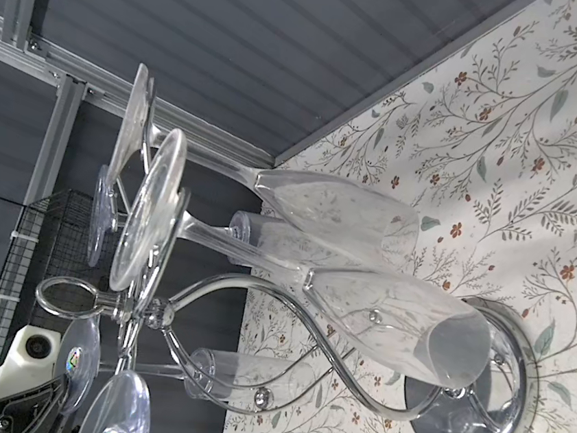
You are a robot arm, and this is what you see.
Prompt: Tell me the distance from the viewpoint to the surface at x=501, y=252.
Response: approx. 445 mm

Prompt: need distance the surface at x=347, y=47 to the surface at x=501, y=252
Response: approx. 398 mm

Prompt: The surface at x=57, y=137 and the surface at x=569, y=281: which of them is farther from the lens?
Response: the surface at x=57, y=137

Prompt: Which one is deeper in the image, the surface at x=456, y=402 or the surface at x=347, y=47?
Response: the surface at x=347, y=47

Prompt: please estimate depth for the surface at x=261, y=426
Response: approx. 725 mm

Prompt: Please determine how far apart the surface at x=57, y=137 and the surface at x=569, y=281 are.
Response: approx. 794 mm

